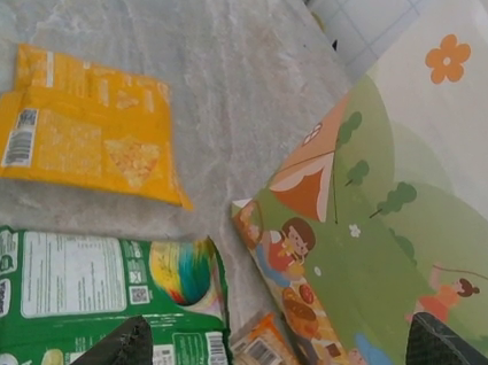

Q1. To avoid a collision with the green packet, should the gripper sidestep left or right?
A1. right

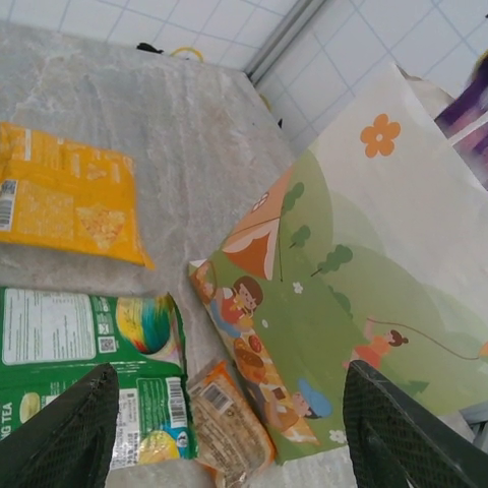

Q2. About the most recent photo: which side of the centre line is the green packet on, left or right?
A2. left

